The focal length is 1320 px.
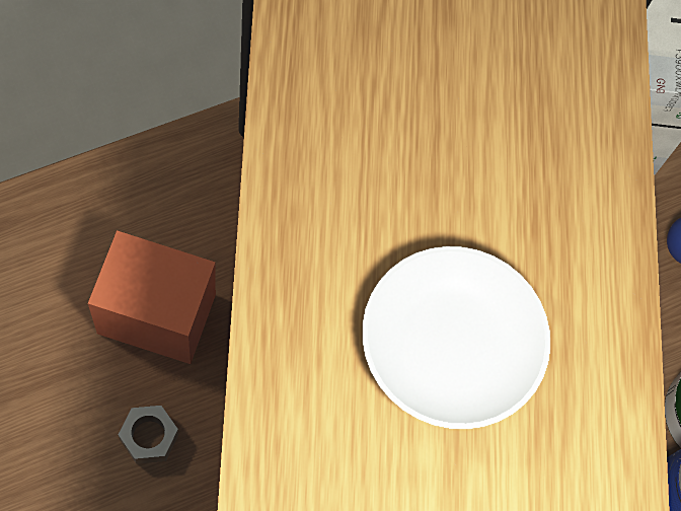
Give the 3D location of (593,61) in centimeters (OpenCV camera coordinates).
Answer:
(16.1, -12.4, 84.2)

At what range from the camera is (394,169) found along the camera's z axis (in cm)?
80.5

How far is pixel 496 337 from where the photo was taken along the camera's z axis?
30.30 inches

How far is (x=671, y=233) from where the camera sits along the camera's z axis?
1062 millimetres

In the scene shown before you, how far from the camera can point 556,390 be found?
766 millimetres

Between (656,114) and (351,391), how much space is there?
367 millimetres

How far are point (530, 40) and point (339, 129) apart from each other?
140mm

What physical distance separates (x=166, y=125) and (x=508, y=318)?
422 millimetres

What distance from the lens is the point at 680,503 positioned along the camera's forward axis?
3.002ft

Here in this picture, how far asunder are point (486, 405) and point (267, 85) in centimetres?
23.9

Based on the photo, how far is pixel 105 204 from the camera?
1058 millimetres

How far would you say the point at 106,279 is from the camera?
955 millimetres

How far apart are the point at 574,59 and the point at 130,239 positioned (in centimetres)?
34.7

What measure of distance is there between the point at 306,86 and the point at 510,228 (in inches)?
6.05

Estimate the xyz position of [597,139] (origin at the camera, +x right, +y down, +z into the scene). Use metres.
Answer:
(0.160, -0.072, 0.824)

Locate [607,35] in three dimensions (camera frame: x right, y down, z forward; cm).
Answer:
(17.1, -14.1, 85.0)

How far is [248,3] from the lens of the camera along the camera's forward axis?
889 millimetres

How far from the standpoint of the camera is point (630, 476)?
753 mm
